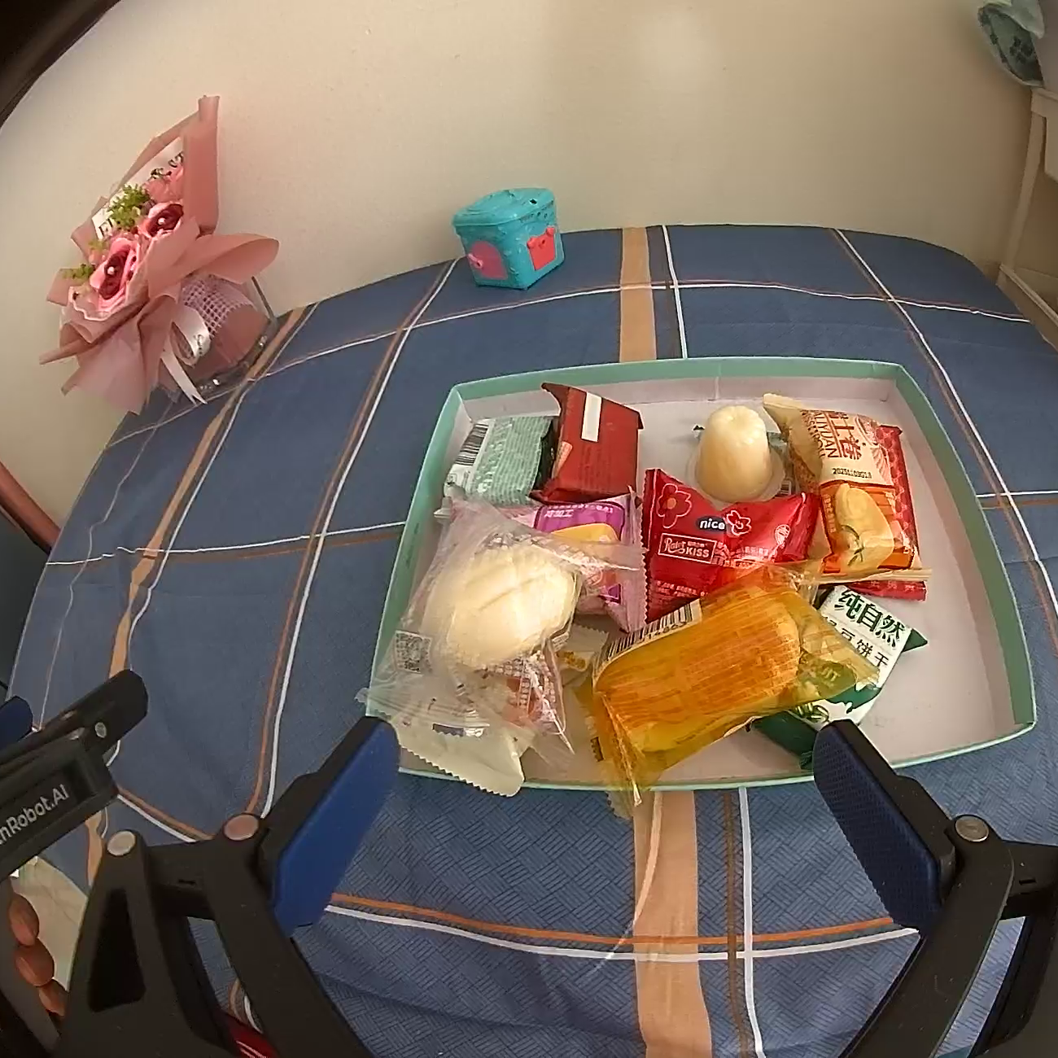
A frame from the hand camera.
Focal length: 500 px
A gripper closing on the orange-wrapped cake needs an opening of about 4 centimeters.
The Euclidean distance from the orange-wrapped cake at (x=715, y=660) to the shallow green-rimmed tray at (x=976, y=522) measures 17 centimeters.
The object referred to as the orange-wrapped cake is roughly 8 centimeters long.
